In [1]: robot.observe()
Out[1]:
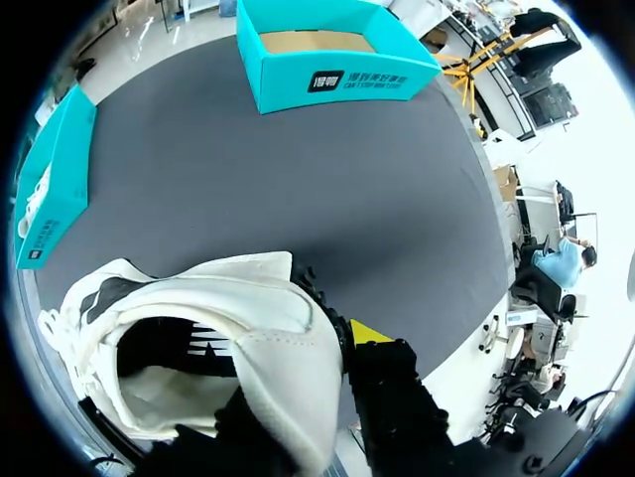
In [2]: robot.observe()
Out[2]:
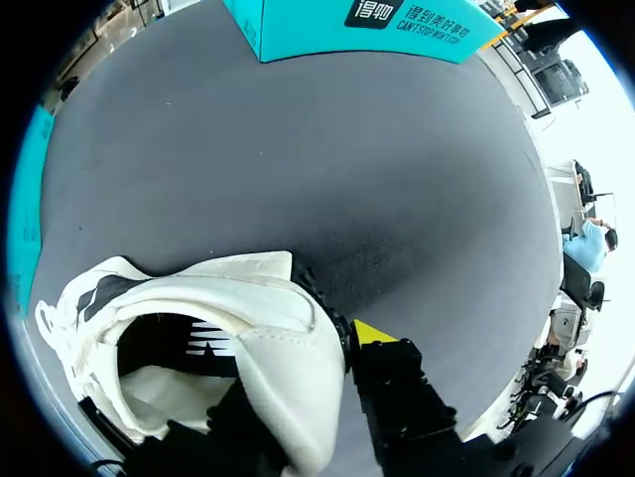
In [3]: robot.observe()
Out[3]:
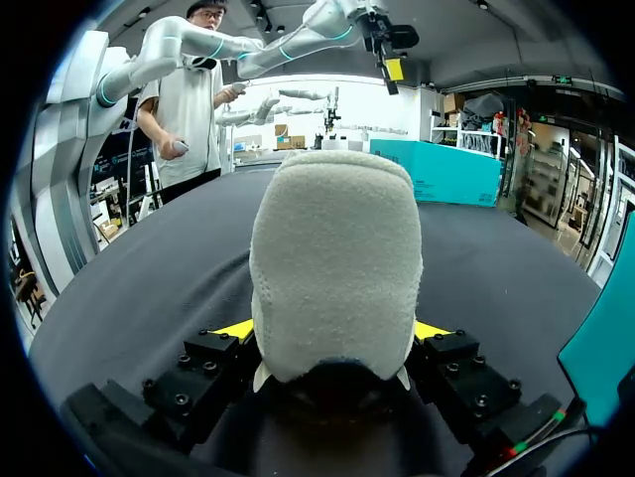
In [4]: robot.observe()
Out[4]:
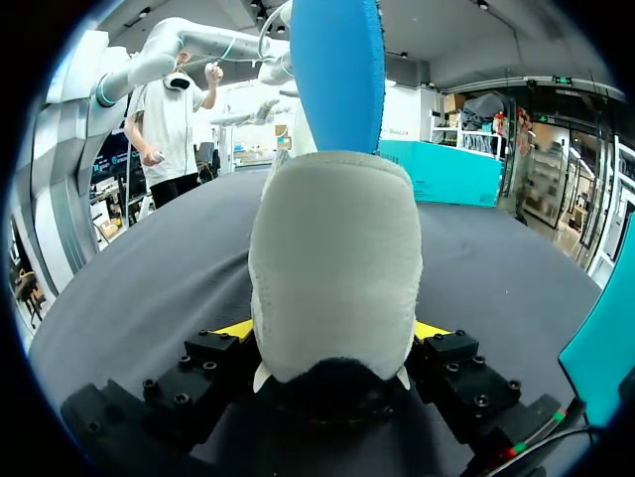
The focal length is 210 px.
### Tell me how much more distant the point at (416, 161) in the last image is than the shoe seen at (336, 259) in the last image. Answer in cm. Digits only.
34.2

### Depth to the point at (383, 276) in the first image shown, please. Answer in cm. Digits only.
36.9

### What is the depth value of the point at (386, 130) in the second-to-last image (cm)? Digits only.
367.7

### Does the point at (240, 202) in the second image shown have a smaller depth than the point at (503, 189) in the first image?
yes

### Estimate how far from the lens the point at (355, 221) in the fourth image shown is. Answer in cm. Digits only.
6.0

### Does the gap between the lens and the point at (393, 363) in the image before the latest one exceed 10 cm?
no

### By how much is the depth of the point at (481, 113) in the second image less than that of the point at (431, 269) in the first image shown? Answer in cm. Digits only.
18.2

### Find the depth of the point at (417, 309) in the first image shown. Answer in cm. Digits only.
39.5

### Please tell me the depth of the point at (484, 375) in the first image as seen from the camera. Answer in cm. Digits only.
169.8

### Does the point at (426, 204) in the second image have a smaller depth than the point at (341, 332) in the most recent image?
no

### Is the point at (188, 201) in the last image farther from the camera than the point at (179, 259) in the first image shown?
yes

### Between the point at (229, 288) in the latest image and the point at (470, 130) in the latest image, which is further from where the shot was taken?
point at (470, 130) in the latest image

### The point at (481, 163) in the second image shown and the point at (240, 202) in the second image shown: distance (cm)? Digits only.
28.4

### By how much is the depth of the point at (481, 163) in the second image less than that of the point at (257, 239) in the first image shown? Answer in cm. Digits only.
9.3

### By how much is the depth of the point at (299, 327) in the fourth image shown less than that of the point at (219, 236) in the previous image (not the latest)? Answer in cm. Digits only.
21.0

